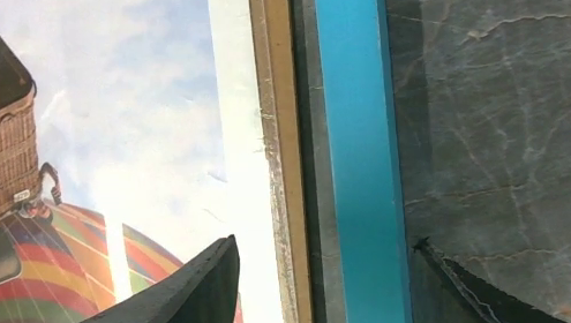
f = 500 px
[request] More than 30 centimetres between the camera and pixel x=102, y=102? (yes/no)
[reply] no
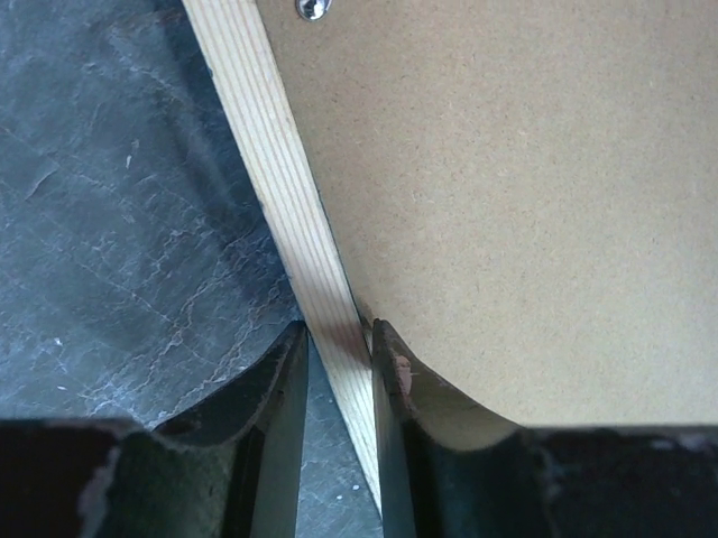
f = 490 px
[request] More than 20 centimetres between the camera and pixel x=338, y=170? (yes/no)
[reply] no
